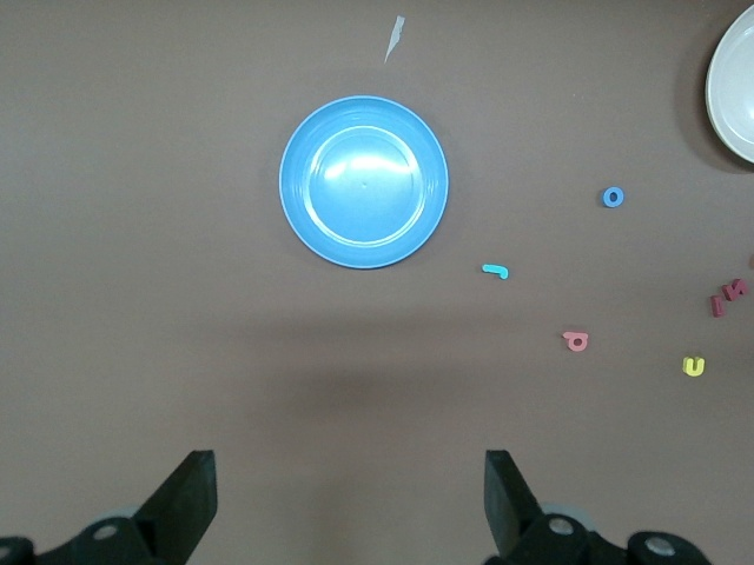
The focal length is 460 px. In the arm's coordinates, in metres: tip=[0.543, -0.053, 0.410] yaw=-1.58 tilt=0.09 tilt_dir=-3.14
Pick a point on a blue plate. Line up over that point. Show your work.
Blue plate: at (362, 167)
Going straight down, the gripper lands at: (372, 279)
Error right in the image ≈ -0.010 m
Error up in the image ≈ 0.136 m
Image right, in the arm's axes = (cos(yaw), sin(yaw)) = (cos(-1.58), sin(-1.58)) = (-0.009, -1.000)
Image up, in the arm's axes = (-sin(yaw), cos(yaw)) = (1.000, -0.009)
Move = error right × image right + error up × image up = -0.010 × (-0.009, -1.000) + 0.136 × (1.000, -0.009) = (0.136, 0.009) m
Target = tip + move = (0.543, -0.053) + (0.136, 0.009) = (0.679, -0.044) m
Length of the move = √(0.136² + 0.009²) = 0.136 m
Lined up before the move (within 0.02 m)? 0.136 ≥ 0.02, so no
